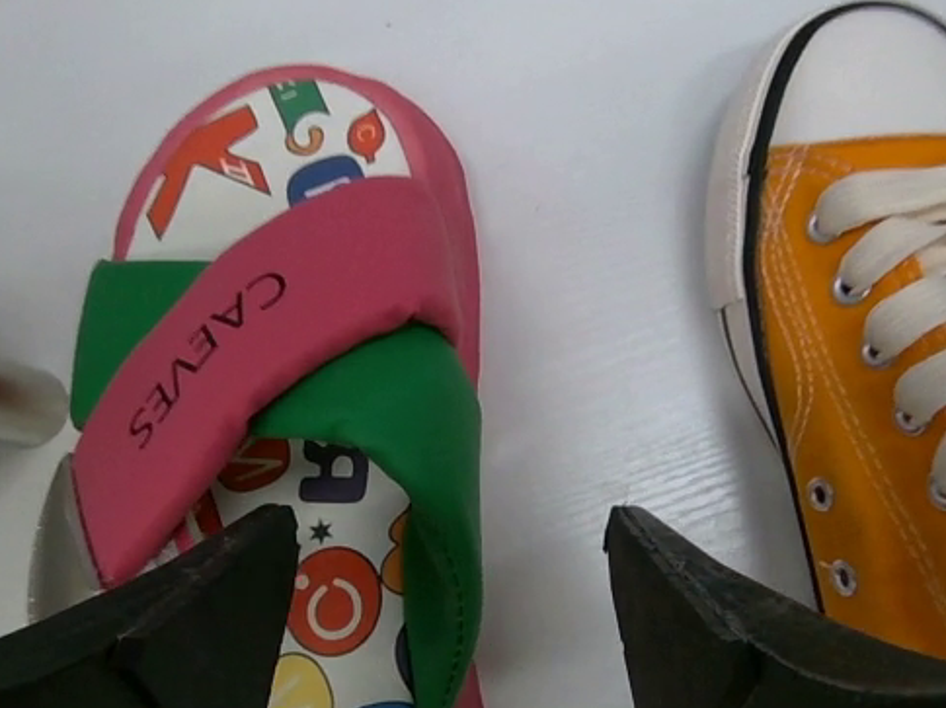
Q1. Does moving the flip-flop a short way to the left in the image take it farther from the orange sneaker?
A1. Yes.

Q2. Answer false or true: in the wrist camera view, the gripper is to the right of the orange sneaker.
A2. False.

